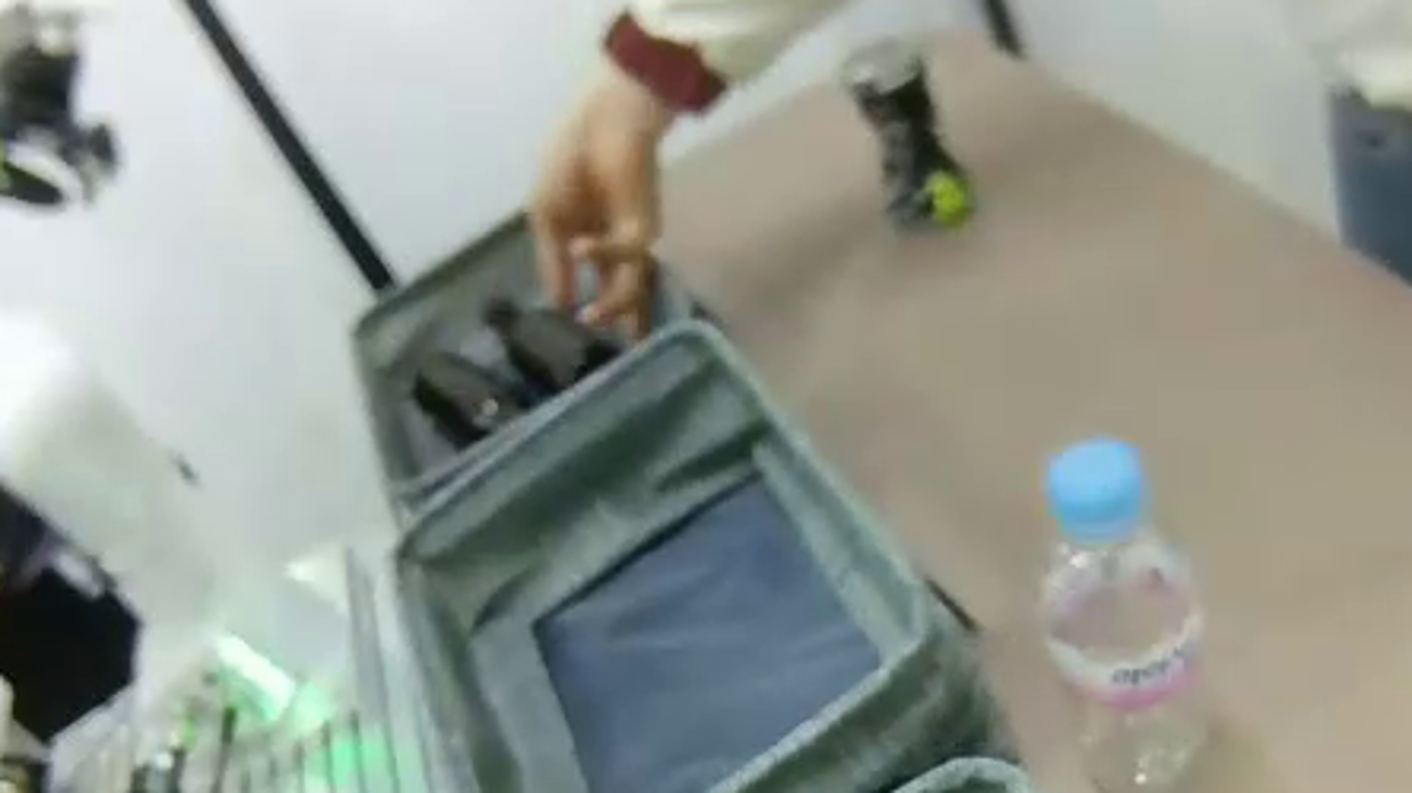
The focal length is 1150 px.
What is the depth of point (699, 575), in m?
0.649
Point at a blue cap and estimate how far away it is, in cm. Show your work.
Position in the image: (1093, 477)
Endpoints: (1048, 488), (1143, 488)
Size in the image = 1143 - 1048 = 95 px
Physical size: about 3.0 cm
Depth = focal length * physical size / size in the image = 1150 * 3.0 / 95 = 36.3 cm
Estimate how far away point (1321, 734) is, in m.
0.436
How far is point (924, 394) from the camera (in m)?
0.680
